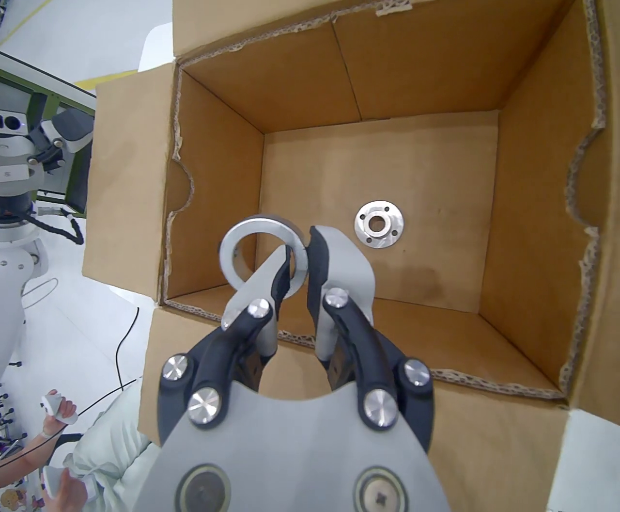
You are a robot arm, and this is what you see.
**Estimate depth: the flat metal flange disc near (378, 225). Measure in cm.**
28.1 centimetres

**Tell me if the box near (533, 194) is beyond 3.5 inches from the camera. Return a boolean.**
true

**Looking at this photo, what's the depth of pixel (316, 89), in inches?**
9.1 inches

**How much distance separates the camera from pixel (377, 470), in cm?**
4.7 centimetres

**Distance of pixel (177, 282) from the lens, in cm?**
23.4 centimetres

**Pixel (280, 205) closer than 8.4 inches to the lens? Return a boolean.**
false

